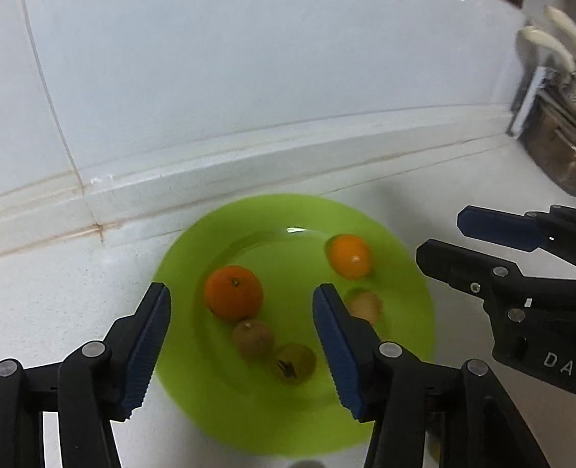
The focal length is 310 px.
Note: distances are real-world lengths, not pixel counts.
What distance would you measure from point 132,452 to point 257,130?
280 millimetres

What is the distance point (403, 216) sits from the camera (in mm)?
311

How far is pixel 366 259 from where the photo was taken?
23.8 cm

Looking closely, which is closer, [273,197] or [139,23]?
[139,23]

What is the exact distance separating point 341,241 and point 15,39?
282 millimetres

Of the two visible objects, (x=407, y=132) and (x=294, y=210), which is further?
(x=407, y=132)

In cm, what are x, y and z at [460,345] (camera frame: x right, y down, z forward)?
(14.9, 9.5, 22.6)

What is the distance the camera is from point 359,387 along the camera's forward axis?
0.247 feet

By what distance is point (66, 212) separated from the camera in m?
0.226

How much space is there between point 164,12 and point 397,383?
0.233 meters

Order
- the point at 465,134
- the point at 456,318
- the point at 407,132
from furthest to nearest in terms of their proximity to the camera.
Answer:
the point at 465,134, the point at 407,132, the point at 456,318

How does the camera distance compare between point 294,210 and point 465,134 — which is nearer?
point 294,210

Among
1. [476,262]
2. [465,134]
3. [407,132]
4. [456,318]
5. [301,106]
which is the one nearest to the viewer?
[476,262]

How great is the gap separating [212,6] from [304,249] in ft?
0.666

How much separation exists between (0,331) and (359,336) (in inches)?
10.92

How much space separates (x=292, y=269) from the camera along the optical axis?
250 millimetres

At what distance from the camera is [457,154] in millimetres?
407

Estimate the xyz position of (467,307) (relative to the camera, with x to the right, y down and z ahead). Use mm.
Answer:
(167, 69, 250)

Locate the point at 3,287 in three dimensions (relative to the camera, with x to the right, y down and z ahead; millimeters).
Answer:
(-255, 57, 196)

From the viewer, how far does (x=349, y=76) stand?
0.893 ft

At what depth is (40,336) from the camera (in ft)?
0.594

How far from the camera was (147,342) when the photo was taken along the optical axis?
0.284 ft

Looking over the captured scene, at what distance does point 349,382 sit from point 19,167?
0.274m
